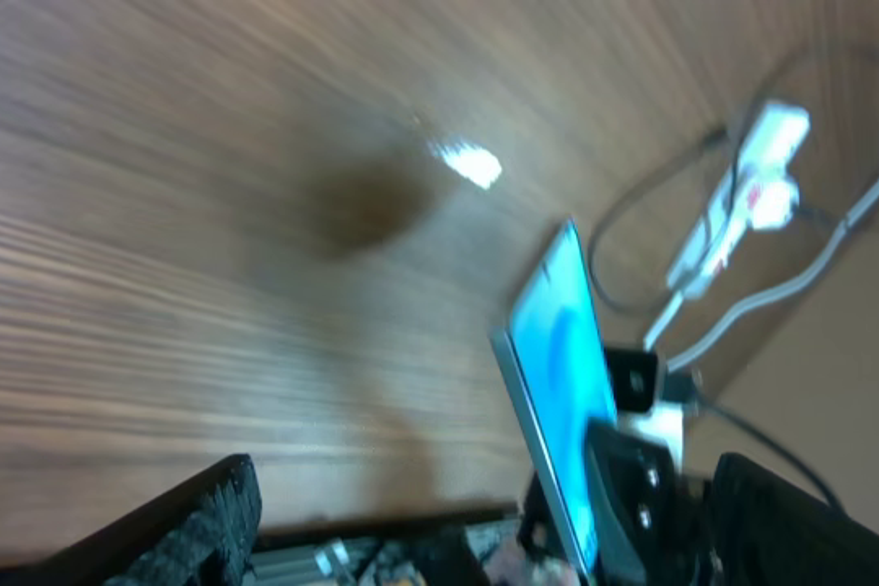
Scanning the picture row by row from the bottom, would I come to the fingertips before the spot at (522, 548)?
No.

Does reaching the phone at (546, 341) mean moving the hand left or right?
Right.

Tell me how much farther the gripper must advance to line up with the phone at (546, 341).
0.087 meters.

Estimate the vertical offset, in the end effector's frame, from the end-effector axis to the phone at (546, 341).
0.023 meters down.

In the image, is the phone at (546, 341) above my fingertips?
Yes.

